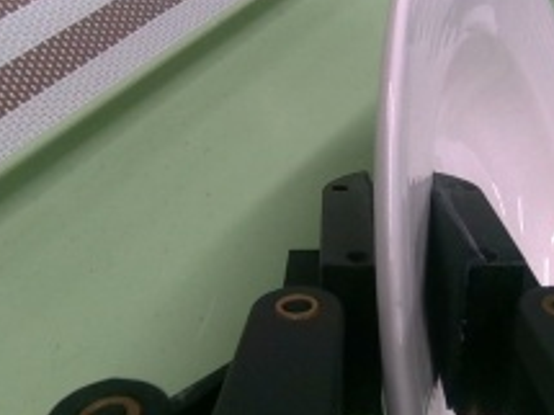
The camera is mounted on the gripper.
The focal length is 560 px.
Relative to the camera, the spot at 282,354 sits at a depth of 7cm.
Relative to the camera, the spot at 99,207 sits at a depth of 16cm.
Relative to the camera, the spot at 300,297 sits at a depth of 8cm.
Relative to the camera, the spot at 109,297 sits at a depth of 15cm.
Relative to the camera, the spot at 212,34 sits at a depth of 18cm.
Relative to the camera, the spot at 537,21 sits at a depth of 18cm.
